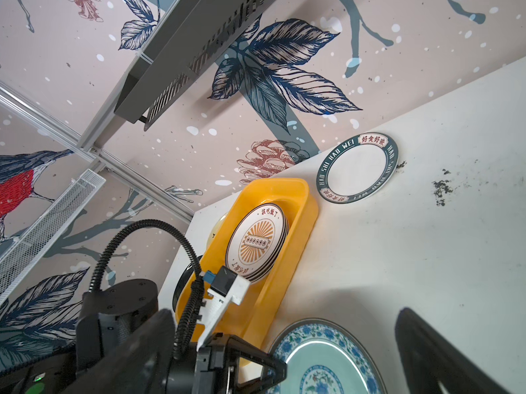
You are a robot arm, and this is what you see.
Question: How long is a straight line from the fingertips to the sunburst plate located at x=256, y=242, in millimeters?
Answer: 437

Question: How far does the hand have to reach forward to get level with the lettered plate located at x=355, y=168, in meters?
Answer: 0.398

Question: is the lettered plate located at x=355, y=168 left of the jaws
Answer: no

